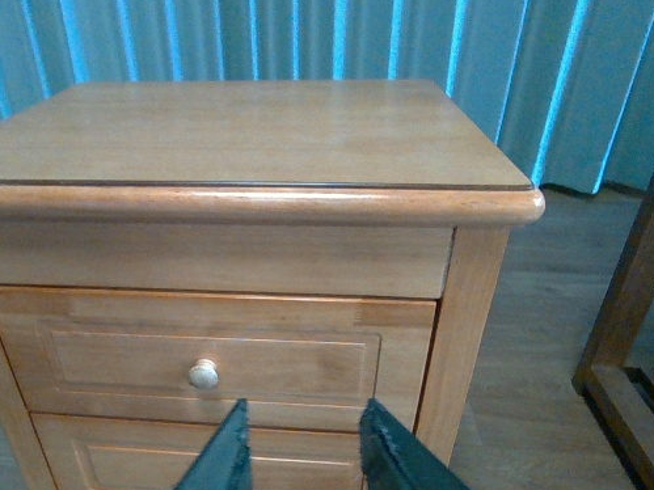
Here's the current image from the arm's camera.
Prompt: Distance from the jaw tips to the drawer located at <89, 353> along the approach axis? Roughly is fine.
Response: 30 cm

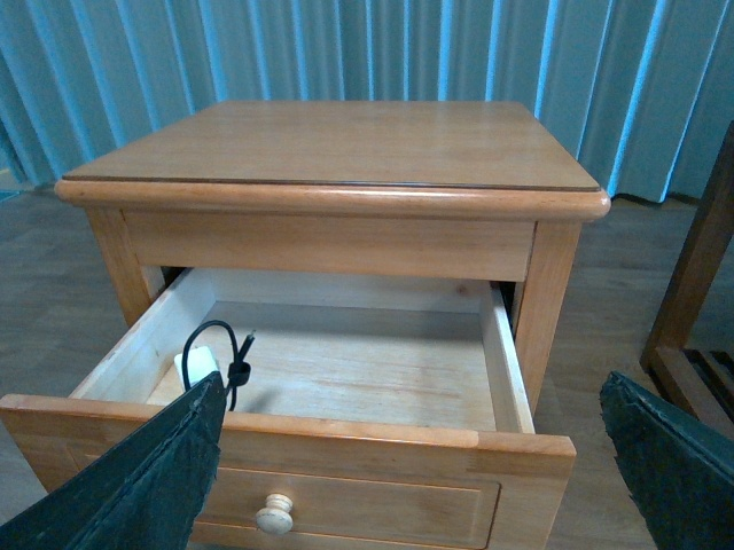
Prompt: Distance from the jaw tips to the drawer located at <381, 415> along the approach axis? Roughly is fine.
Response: 23 cm

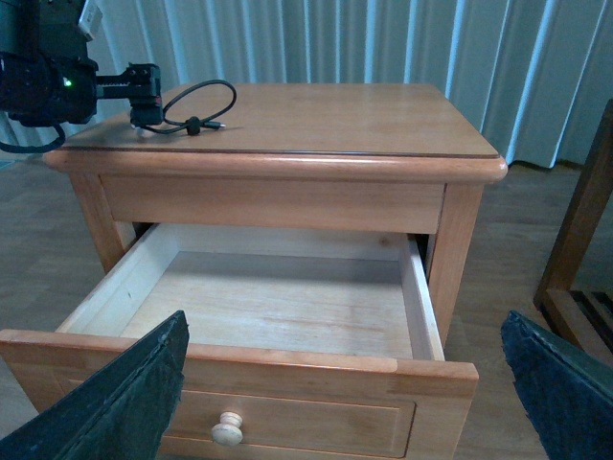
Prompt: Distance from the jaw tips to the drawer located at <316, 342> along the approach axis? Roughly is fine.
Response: 23 cm

